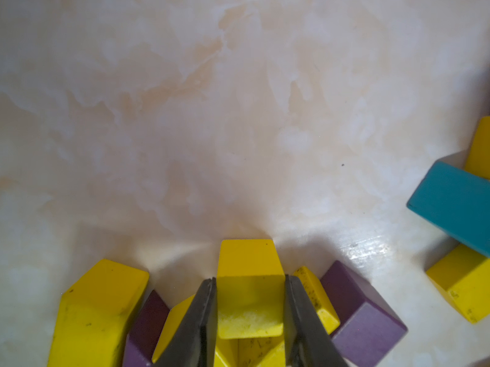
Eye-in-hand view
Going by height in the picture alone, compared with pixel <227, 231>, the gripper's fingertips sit lower.
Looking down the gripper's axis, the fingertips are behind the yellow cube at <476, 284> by 1.1 centimetres.
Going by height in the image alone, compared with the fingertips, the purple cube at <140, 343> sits lower.
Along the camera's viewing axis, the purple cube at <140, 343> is 9.8 centimetres out.
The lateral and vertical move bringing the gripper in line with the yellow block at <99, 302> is 6.7 centimetres left and 0.2 centimetres down.
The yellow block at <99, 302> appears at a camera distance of 9.3 centimetres.
